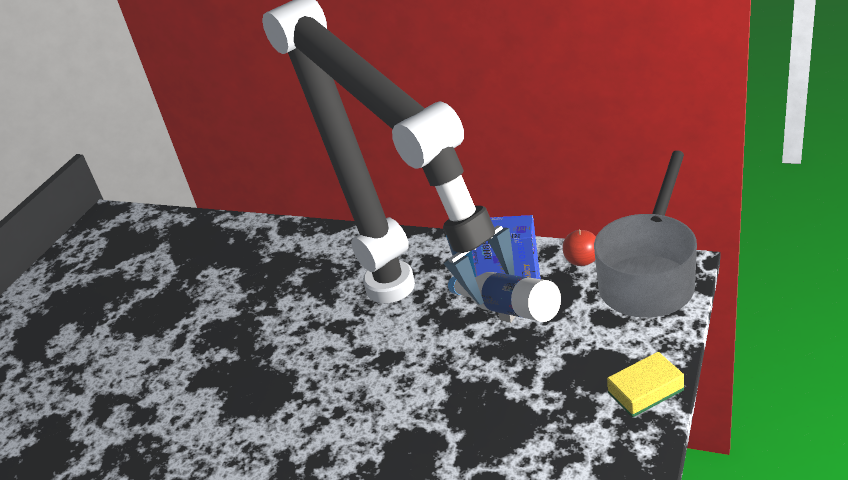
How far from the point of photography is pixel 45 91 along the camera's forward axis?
332.3 cm

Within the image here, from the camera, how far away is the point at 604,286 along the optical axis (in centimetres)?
157.6

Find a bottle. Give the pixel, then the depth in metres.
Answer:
(514,295), 1.335 metres

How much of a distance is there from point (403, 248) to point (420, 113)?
399mm

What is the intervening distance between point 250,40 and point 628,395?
49.47 inches

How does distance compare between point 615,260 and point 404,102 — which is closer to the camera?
point 404,102

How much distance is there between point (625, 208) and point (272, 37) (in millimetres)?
941

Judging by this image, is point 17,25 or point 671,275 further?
point 17,25

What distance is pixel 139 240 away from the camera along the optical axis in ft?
6.598

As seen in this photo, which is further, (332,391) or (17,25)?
(17,25)

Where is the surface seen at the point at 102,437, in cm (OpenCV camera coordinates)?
(-54.0, 33.2, 154.6)

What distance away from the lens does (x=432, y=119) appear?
130.9 cm

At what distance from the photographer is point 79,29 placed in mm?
3270

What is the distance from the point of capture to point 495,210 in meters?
2.206

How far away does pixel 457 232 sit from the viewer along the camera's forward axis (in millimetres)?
1354

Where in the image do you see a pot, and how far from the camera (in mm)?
(648,255), 1676 mm

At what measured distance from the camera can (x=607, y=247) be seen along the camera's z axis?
164.2cm

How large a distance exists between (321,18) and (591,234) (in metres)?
0.612

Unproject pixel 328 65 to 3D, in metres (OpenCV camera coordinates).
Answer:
(-0.147, -0.269, 1.419)
